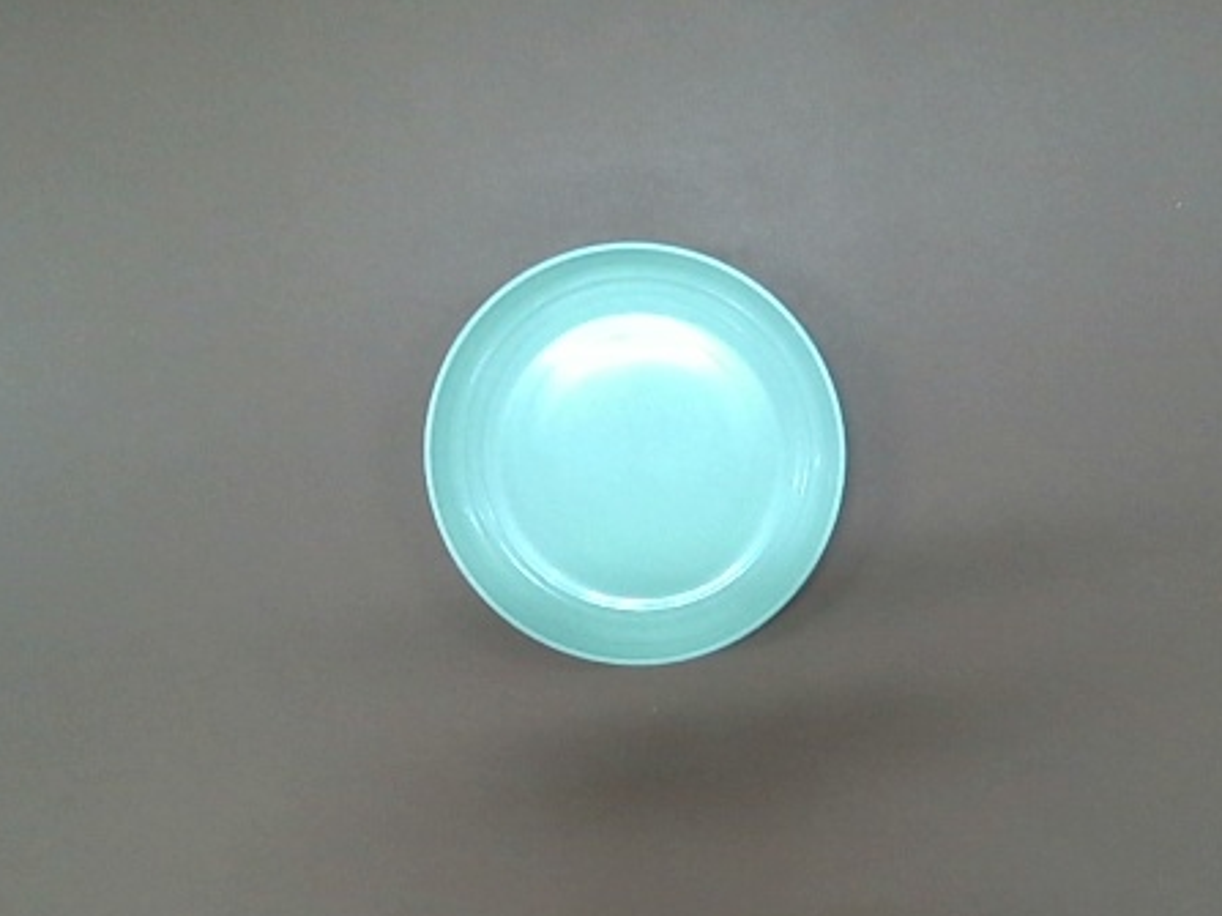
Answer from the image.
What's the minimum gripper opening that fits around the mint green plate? around 19.5 centimeters
